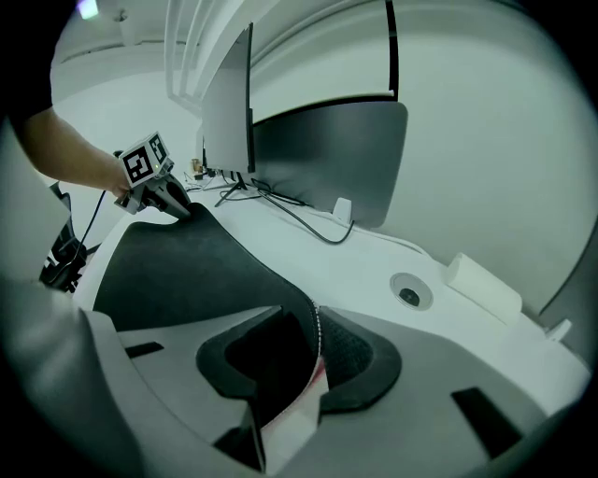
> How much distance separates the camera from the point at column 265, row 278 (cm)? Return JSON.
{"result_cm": 14.9}
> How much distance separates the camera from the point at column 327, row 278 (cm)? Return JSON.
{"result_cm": 17.9}
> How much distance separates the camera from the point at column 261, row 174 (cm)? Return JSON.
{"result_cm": 51.5}
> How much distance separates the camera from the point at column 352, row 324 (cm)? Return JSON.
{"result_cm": 7.2}
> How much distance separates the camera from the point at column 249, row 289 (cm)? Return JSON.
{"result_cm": 14.1}
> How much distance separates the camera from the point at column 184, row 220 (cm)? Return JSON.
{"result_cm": 26.7}
